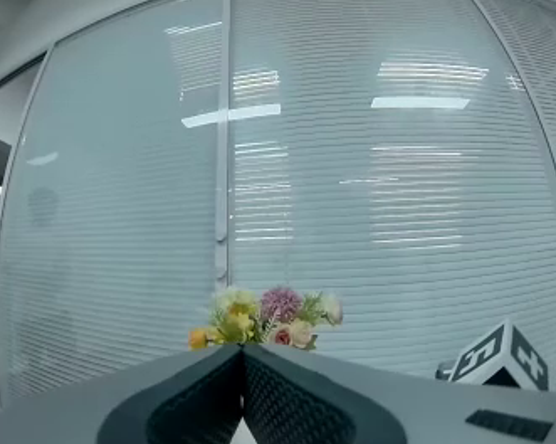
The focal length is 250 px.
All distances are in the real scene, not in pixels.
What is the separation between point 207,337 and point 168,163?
54.1cm

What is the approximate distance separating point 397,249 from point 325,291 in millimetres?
208

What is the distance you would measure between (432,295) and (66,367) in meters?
1.129

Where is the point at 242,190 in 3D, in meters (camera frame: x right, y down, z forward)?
(-0.094, -0.084, 0.674)

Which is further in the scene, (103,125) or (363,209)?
(103,125)

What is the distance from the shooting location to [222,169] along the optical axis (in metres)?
0.684

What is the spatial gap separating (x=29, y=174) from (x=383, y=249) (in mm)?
1353

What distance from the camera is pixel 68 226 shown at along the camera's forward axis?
0.703m

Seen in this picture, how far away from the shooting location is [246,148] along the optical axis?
0.699 metres

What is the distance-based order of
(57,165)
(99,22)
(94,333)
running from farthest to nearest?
(99,22) → (57,165) → (94,333)

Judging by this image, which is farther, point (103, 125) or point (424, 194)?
point (103, 125)

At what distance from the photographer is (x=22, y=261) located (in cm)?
69.1

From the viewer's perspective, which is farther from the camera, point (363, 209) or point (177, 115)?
point (177, 115)

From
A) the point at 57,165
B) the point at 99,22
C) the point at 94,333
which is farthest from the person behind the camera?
the point at 99,22

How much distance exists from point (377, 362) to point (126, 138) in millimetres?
1002

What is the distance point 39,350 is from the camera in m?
0.617

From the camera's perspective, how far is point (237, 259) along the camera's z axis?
637 millimetres

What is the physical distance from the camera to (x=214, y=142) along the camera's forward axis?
71.7 centimetres

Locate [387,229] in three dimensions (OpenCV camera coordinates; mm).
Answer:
(275, 19, 629)

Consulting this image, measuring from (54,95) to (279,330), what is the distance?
4.561 feet

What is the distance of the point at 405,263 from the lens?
610mm

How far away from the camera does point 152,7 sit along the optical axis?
906 millimetres

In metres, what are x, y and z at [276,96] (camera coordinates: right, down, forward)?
(0.002, -0.379, 0.728)
